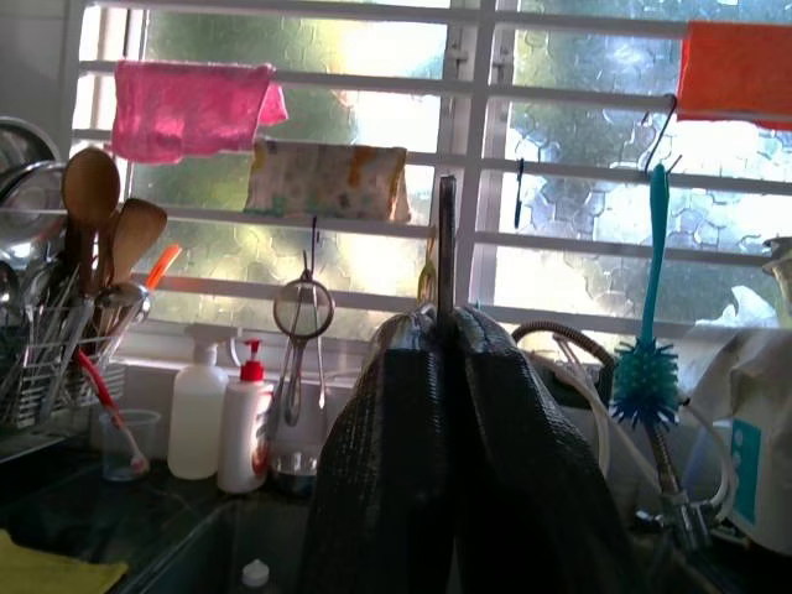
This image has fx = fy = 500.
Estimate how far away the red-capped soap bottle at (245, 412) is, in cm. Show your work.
Physical size ≈ 18.3 cm
Endpoints: (240, 492), (251, 339)
Apparent size = √((251 - 240)² + (492 - 339)²) = 153 px
Distance from the camera = focal length · physical size / apparent size = 500 · 18.3 / 153 = 59.8 cm
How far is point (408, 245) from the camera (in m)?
0.69
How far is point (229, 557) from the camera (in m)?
0.58
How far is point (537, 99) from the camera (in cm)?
68.4
